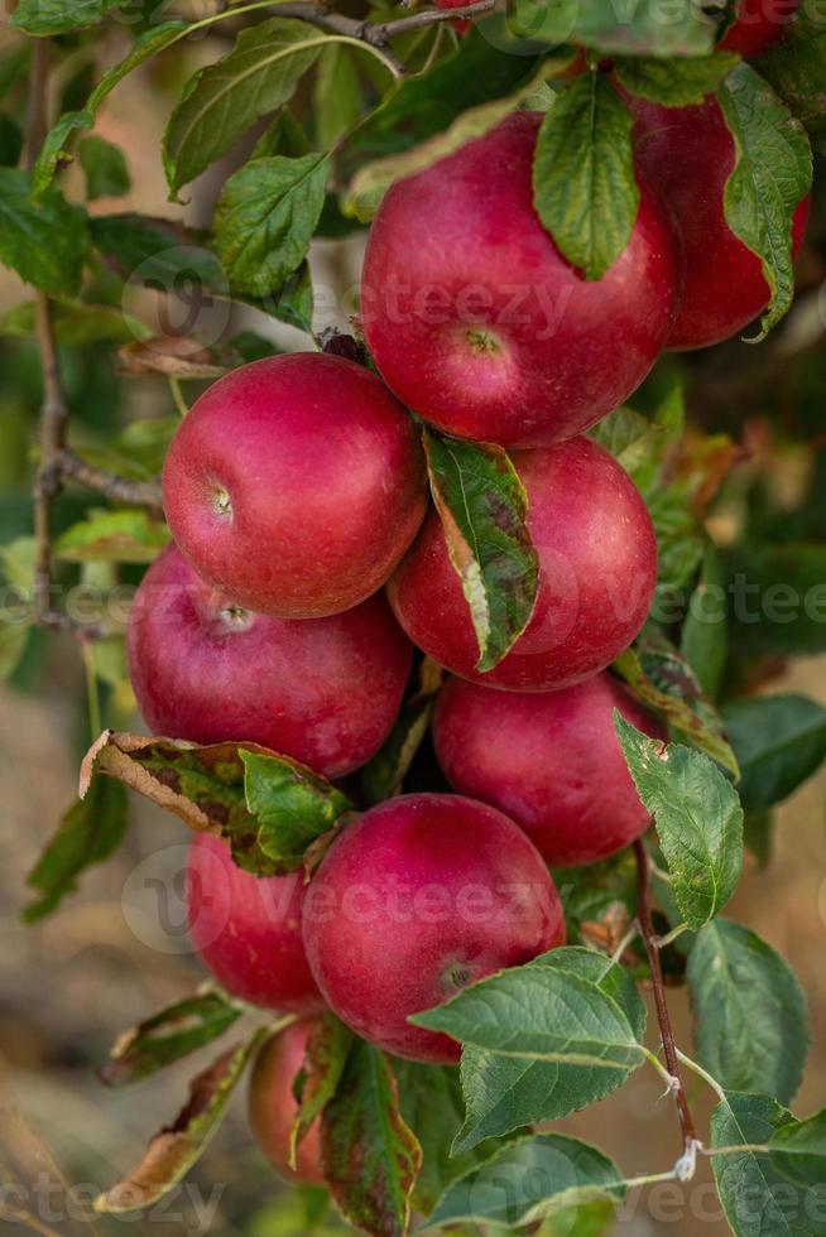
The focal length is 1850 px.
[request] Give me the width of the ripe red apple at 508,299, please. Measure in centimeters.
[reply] Approximately 7cm
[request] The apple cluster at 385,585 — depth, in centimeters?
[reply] Approximately 47cm
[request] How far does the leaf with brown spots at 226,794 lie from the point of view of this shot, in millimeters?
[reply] Approximately 471mm
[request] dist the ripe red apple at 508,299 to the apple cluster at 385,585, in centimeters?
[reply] Approximately 10cm
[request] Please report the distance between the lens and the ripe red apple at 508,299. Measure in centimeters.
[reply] Approximately 40cm
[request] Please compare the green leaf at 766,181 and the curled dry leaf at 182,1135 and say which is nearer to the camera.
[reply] The green leaf
